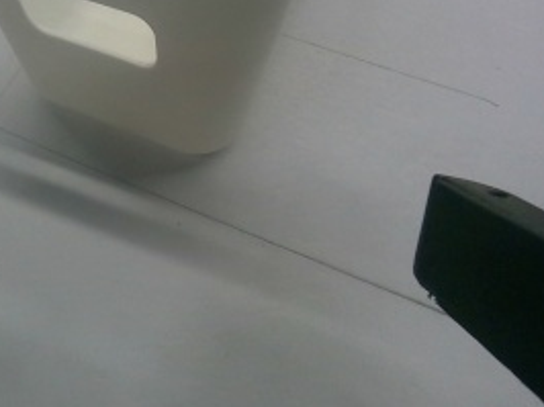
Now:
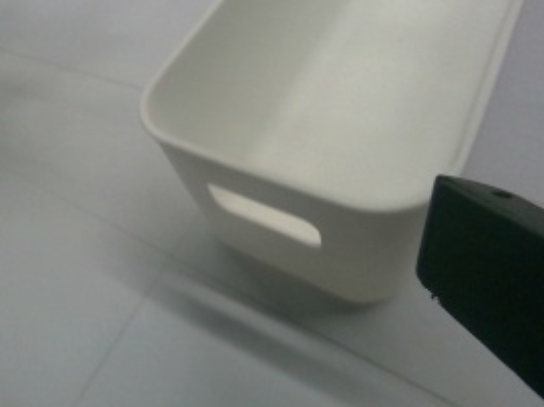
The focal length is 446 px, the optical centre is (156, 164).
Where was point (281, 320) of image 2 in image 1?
[112, 182]
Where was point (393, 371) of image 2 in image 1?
[228, 222]
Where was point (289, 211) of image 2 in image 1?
[117, 0]
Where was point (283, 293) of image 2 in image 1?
[115, 154]
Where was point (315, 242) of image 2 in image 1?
[150, 58]
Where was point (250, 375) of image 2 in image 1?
[77, 244]
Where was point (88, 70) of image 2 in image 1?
out of view
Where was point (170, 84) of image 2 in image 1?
out of view
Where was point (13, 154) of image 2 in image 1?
out of view
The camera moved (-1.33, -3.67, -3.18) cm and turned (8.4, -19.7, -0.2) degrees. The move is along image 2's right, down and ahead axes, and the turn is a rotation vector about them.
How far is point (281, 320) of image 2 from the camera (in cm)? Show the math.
Same point in image 1: (112, 182)
Lens distortion: small
Corrected for the turn = (112, 182) rotated by (-8.4, 19.7, 0.2) degrees = (268, 250)
Disparity in y = 250 - 320 = -70 px
Pixels from centre = 250 - 164 = 86 px
Depth = (focal length × move down - pixels from centre × move ahead) / disparity = (446 × (-3.67) - 86 × (-3.18)) / (-70) = (-1636.82 - (-273.48)) / (-70) = -1363.34 / (-70) = 19.5 cm
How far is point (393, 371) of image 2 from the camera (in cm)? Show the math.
Same point in image 1: (228, 222)
Lens distortion: small
Corrected for the turn = (228, 222) rotated by (-8.4, 19.7, 0.2) degrees = (408, 304)
Disparity in y = 304 - 371 = -67 px
Pixels from centre = 304 - 164 = 140 px
Depth = (focal length × move down - pixels from centre × move ahead) / disparity = (446 × (-3.67) - 140 × (-3.18)) / (-67) = (-1636.82 - (-445.2)) / (-67) = -1191.62 / (-67) = 17.8 cm
